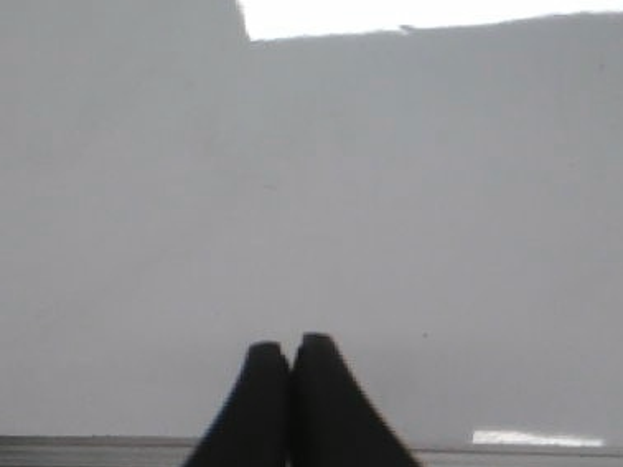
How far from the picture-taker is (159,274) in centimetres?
29.7

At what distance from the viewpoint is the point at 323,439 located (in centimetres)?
8.8

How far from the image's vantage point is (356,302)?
28.8 centimetres

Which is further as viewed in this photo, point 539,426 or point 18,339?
point 18,339

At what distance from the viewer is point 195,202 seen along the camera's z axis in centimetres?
30.0

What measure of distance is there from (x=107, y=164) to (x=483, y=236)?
14.2 centimetres

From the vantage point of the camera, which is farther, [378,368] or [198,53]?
[198,53]

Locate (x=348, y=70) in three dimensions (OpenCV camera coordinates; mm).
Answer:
(14, -62, 301)

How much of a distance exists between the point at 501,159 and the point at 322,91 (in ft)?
0.231

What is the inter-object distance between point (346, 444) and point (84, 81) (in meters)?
0.258

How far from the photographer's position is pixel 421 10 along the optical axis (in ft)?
0.991

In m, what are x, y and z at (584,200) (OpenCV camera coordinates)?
(0.095, -0.012, 0.285)

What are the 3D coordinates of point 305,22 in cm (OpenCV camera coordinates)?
(-0.2, -8.1, 30.6)

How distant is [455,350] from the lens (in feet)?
0.926

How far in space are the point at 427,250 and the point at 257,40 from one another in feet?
0.338

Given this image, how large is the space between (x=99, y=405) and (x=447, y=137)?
15.8 cm

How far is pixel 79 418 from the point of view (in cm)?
29.4

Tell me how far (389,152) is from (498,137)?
0.039 m

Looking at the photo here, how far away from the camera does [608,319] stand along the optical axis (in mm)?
279

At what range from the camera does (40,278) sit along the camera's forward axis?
30.2cm

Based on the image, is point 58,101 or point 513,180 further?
point 58,101
